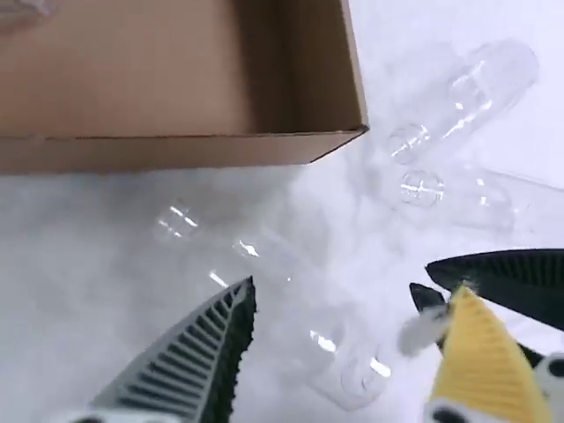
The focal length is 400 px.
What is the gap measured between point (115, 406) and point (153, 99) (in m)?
0.121

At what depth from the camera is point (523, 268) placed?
0.432 feet

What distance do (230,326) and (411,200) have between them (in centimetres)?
14.6

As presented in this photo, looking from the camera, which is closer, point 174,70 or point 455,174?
point 174,70

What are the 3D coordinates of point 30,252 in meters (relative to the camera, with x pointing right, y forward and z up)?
(-0.086, 0.142, -0.016)

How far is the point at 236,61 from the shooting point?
0.584ft

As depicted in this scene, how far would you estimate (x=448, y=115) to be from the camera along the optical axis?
227 millimetres

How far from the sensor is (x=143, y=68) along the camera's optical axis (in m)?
0.162

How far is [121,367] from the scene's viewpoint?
0.503 ft

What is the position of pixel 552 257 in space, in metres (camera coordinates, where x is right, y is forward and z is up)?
(0.089, 0.128, -0.016)

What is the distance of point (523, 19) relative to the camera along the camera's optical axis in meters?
0.257

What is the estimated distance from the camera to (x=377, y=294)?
0.207 metres

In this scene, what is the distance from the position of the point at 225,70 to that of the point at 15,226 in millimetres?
102

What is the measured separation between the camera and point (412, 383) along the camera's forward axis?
0.216 meters

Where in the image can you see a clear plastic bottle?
[263, 282]

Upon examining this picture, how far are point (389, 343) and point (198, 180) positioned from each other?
0.428ft
